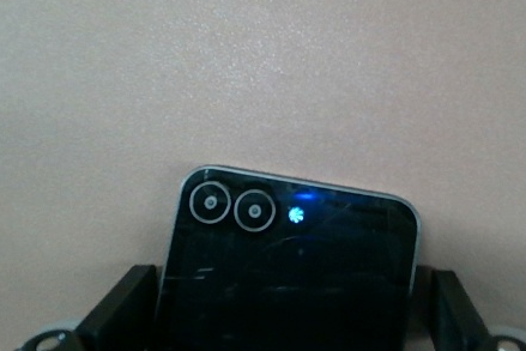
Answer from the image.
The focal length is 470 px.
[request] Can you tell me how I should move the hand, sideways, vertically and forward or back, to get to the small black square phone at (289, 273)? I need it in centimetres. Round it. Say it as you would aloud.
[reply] Zero centimetres to the left / two centimetres up / three centimetres back
